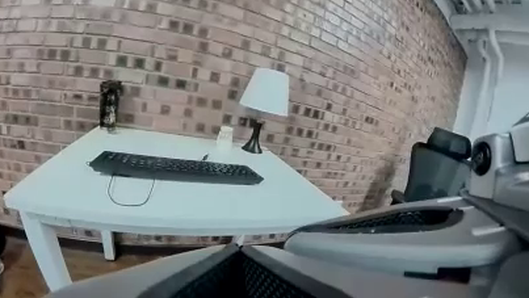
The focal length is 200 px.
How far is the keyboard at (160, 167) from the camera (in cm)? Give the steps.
Actual size ≈ 44.7 cm
Opposite edges: (91, 161), (261, 178)
Size in the image = √((261 − 91)² + (178 − 161)²) = 171 px
Distance = focal length × actual size ÷ size in the image = 200 × 44.7 ÷ 171 = 52.3 cm
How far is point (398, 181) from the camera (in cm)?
161.7
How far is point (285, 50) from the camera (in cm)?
91.0
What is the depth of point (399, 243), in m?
0.05
